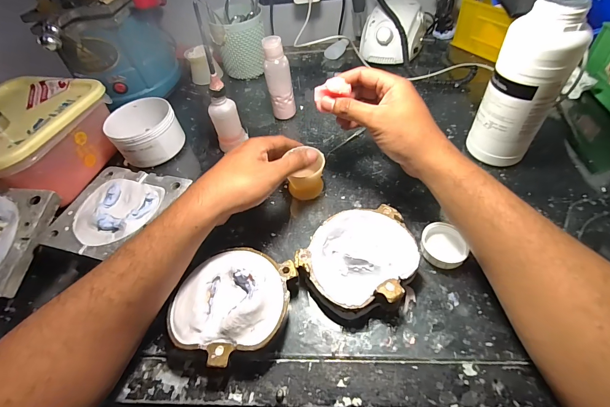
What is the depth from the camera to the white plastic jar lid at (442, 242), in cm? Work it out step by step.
Opposite edges: (420, 248), (469, 248)
True span across the line of sight ≈ 5.0 cm
Apparent span = 469 - 420 = 49 px
Focal length ≈ 300 px
Depth = focal length × true span / apparent span = 300 × 5.0 / 49 = 30.6 cm
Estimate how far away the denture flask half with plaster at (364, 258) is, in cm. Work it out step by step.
Opposite edges: (315, 293), (407, 229)
True span across the line of sight ≈ 11.2 cm
Apparent span = √((407 - 315)² + (293 - 229)²) = 112 px
Depth = focal length × true span / apparent span = 300 × 11.2 / 112 = 30.0 cm
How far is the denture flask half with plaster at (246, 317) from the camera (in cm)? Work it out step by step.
Opposite edges: (168, 309), (288, 309)
True span across the line of sight ≈ 11.2 cm
Apparent span = 288 - 168 = 120 px
Depth = focal length × true span / apparent span = 300 × 11.2 / 120 = 28.0 cm
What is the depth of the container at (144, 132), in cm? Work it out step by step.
Opposite edges: (110, 141), (173, 109)
True span across the line of sight ≈ 10.5 cm
Apparent span = √((173 - 110)² + (141 - 109)²) = 71 px
Depth = focal length × true span / apparent span = 300 × 10.5 / 71 = 44.4 cm
